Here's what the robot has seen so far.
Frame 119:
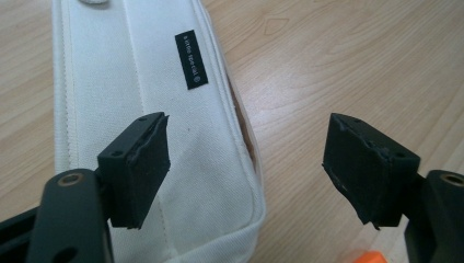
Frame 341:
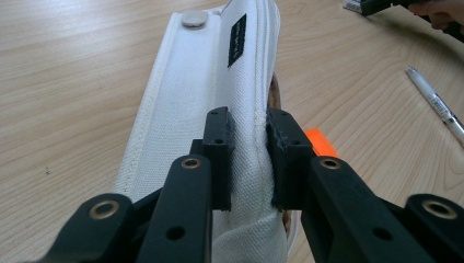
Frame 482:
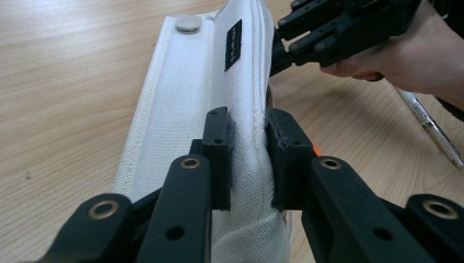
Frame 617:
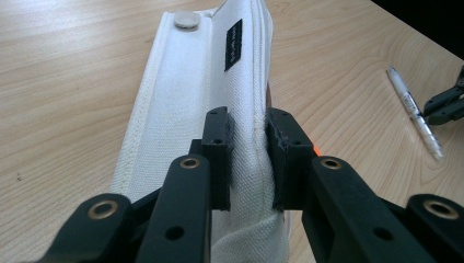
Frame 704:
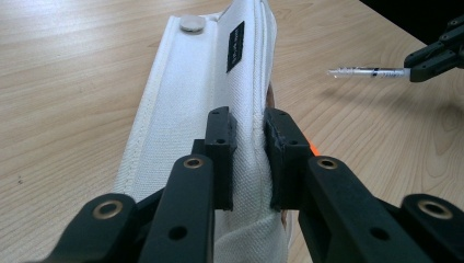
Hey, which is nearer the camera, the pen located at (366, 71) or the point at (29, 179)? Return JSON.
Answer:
{"answer": "point at (29, 179)"}
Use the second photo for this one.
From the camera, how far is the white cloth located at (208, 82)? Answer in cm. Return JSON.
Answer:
{"answer_cm": 21.3}
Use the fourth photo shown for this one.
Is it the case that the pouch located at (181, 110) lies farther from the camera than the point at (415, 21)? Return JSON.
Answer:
{"answer": false}
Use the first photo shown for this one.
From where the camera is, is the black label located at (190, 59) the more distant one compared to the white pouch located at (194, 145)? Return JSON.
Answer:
{"answer": true}
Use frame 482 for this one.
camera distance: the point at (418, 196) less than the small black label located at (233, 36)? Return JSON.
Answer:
{"answer": true}
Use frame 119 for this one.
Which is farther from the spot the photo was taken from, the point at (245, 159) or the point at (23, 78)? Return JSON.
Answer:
{"answer": "point at (23, 78)"}
